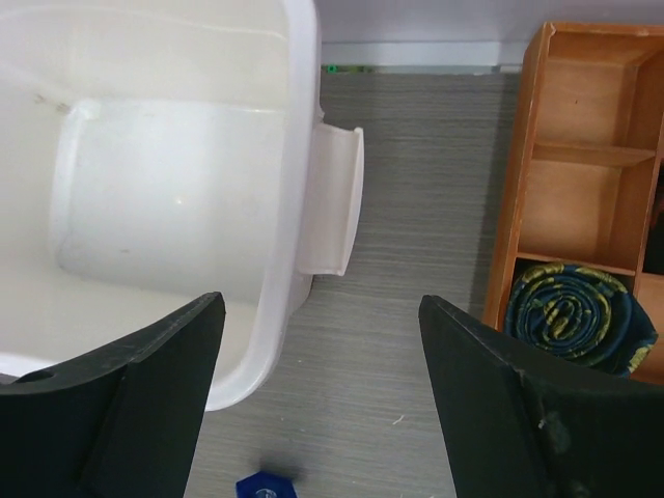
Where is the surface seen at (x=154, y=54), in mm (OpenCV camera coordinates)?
(-128, -147, 299)

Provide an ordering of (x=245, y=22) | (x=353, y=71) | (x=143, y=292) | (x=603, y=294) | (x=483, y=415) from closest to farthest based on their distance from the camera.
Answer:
1. (x=483, y=415)
2. (x=245, y=22)
3. (x=603, y=294)
4. (x=353, y=71)
5. (x=143, y=292)

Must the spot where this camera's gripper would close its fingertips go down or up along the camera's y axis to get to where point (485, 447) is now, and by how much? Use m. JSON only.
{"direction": "down", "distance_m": 0.025}

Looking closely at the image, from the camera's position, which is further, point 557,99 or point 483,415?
point 557,99

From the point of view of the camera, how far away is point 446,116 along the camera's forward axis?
0.353 metres

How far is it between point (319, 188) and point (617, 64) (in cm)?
27.8

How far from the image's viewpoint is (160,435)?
0.094 m

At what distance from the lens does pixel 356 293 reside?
36.7 centimetres

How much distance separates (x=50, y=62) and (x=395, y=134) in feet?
0.976

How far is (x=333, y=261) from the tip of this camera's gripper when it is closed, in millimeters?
77

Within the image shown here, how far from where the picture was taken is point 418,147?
0.357 m

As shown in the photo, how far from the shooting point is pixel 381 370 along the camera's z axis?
364 millimetres

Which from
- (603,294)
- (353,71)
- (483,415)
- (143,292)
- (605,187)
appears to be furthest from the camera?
(143,292)

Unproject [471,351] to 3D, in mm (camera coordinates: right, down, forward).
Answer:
(34, 23, 96)

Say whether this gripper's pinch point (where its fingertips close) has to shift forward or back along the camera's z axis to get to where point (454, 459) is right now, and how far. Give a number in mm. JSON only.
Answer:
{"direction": "back", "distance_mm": 40}

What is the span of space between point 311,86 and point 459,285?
0.236 m

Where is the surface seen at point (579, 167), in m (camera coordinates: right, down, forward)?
(0.207, -0.070, 0.330)

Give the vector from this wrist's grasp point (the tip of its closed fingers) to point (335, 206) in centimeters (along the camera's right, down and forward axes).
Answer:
(0.7, -4.3, 7.3)

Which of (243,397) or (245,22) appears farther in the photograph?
(245,22)

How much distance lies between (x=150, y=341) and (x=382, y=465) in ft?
1.084

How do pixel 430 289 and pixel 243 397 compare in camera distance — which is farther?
pixel 430 289

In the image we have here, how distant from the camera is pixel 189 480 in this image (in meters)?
0.397

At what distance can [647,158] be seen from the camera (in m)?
0.292

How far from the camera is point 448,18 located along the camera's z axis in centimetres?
31.8

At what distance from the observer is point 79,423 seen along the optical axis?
6.3 cm

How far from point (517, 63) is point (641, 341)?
239 millimetres

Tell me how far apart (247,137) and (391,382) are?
10.29 inches
